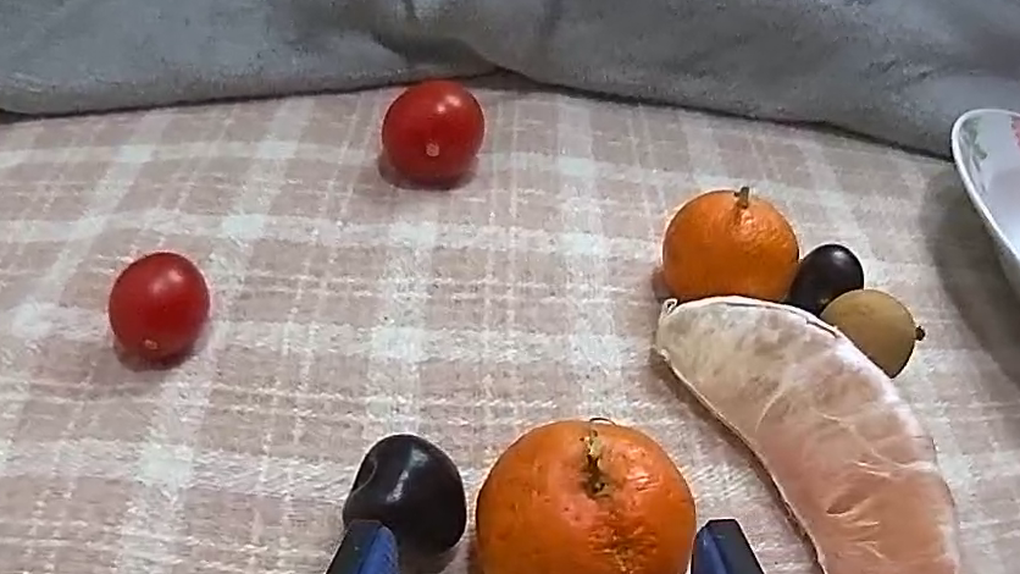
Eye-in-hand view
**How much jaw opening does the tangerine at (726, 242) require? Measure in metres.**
I'd put it at 0.04m.

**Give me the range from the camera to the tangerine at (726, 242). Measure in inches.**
I'd estimate 7in.

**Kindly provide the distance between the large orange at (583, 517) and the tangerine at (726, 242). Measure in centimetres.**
Close to 9cm.

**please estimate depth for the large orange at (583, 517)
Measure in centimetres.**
About 13cm from the camera.

